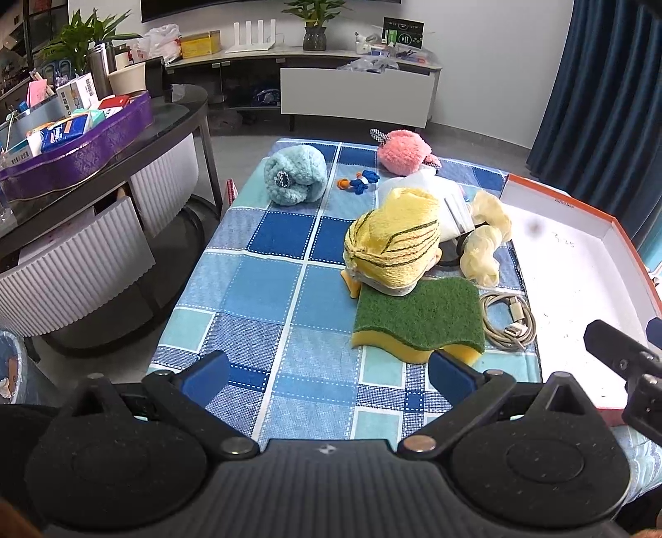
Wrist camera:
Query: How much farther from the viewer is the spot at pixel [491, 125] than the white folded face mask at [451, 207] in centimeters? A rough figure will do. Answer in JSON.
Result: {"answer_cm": 113}
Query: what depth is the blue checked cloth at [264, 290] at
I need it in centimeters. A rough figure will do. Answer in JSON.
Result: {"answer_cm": 26}
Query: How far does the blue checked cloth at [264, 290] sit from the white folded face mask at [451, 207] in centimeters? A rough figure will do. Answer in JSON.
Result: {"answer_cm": 19}
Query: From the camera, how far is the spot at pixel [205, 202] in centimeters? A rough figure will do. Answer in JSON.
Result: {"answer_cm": 94}
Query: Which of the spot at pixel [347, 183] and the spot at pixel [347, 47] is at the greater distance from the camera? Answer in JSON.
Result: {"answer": "spot at pixel [347, 47]"}
